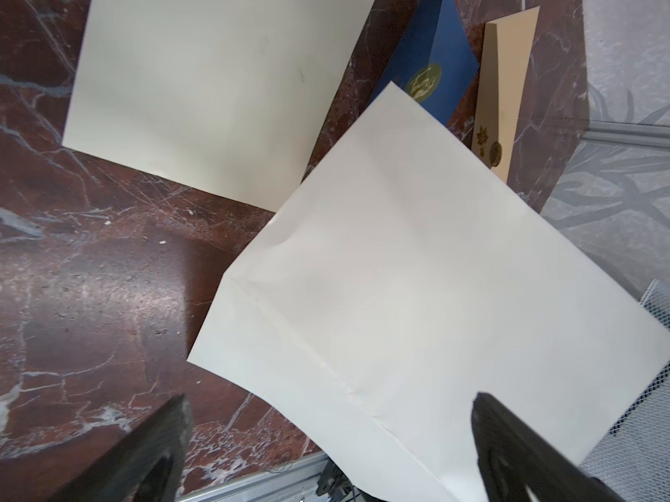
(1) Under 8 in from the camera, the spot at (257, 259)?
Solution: Yes
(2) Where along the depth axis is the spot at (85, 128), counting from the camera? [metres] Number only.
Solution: 0.14
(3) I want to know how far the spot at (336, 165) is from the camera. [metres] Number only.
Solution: 0.15
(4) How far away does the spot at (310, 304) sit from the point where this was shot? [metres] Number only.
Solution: 0.15
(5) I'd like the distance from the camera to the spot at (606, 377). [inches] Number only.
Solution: 6
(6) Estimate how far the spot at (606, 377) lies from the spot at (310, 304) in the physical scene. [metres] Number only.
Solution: 0.17
